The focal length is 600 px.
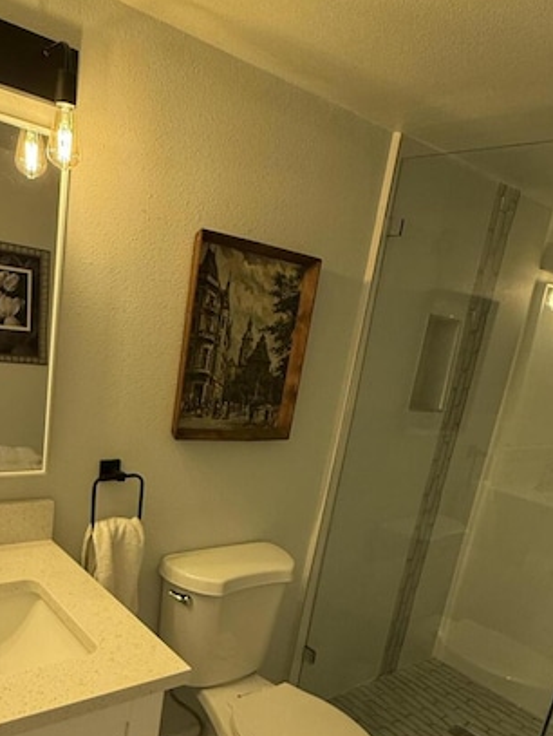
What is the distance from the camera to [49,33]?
4.52 feet

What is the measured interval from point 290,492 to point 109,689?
1.20 metres

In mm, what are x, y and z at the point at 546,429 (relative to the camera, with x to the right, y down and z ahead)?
(1053, 282, 2512)

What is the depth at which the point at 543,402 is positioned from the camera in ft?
8.33

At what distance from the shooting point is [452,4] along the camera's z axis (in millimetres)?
1385

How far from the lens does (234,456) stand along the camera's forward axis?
1841 millimetres

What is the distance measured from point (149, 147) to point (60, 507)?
0.90 meters

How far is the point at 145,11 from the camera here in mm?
1513

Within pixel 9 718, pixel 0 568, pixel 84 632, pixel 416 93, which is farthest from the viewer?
pixel 416 93

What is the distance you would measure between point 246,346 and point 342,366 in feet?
1.47

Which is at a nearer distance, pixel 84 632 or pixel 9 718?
pixel 9 718

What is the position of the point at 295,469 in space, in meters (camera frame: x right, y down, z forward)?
(0.06, 0.36, 2.03)

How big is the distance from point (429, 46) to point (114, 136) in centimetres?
73

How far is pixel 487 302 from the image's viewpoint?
8.19 ft

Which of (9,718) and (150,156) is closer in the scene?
(9,718)

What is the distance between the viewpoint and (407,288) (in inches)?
87.2

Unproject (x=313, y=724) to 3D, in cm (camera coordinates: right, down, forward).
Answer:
(10, 99, 152)

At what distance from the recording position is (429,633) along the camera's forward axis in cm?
261

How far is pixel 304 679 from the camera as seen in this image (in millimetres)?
2150

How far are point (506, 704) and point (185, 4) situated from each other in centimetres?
253

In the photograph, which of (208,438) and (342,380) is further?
(342,380)

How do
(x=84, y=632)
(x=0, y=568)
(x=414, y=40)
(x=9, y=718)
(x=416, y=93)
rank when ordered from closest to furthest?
(x=9, y=718), (x=84, y=632), (x=0, y=568), (x=414, y=40), (x=416, y=93)

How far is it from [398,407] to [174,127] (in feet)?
4.09
